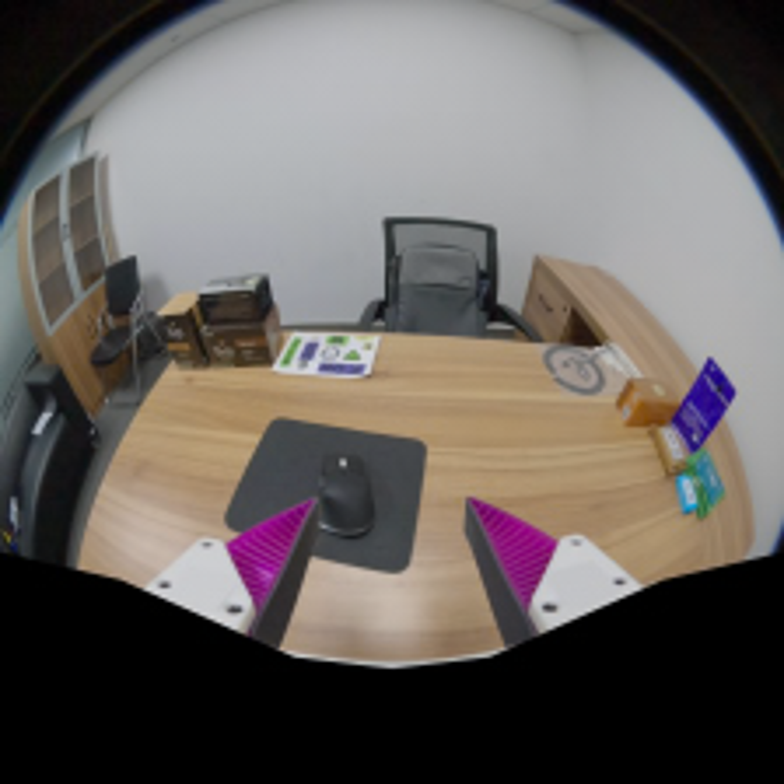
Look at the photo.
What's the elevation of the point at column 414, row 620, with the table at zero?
Relative to the table, the height of the point at column 414, row 620 is 0.0 inches.
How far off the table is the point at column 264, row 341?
The point at column 264, row 341 is 2.3 inches above the table.
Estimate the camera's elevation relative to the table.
The lens's height over the table is 14.9 inches.
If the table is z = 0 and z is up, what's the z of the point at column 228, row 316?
Relative to the table, the height of the point at column 228, row 316 is 4.6 inches.
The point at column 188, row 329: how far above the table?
Measured up from the table, the point at column 188, row 329 is at 4.3 inches.
